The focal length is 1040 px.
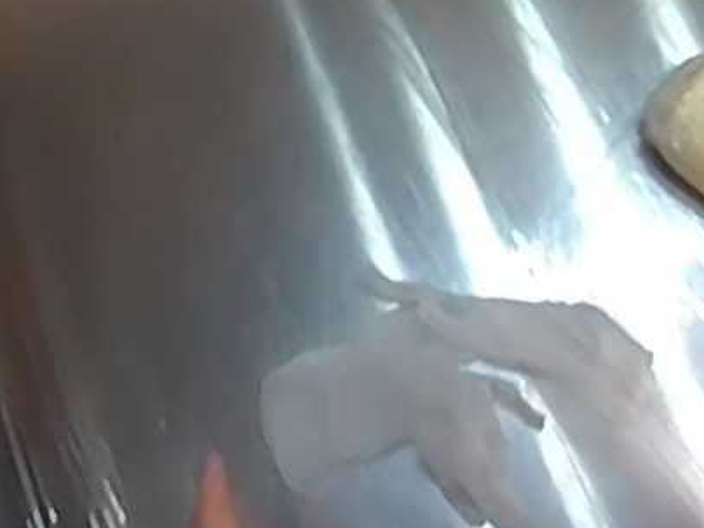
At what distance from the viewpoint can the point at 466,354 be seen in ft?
2.272

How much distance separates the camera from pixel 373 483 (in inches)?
26.74

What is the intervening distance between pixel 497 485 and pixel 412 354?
0.330ft

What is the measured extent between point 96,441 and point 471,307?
27.0 centimetres

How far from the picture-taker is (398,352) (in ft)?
2.275

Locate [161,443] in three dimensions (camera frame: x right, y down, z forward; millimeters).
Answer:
(-128, 120, 707)

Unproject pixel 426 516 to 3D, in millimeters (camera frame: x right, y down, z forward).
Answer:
(48, 163, 675)

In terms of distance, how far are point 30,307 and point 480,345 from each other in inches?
12.38

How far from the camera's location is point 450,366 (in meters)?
0.687

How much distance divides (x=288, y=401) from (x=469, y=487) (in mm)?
132

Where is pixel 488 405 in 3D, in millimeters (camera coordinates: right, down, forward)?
(89, 92, 674)

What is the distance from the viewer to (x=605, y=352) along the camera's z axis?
0.684 m

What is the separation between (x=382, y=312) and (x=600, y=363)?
0.488 ft

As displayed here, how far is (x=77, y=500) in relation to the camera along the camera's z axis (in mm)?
703

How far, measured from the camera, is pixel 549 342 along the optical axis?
0.690 metres

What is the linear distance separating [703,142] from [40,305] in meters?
0.473

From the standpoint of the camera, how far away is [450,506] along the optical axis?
67.2 cm

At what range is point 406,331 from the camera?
0.699m
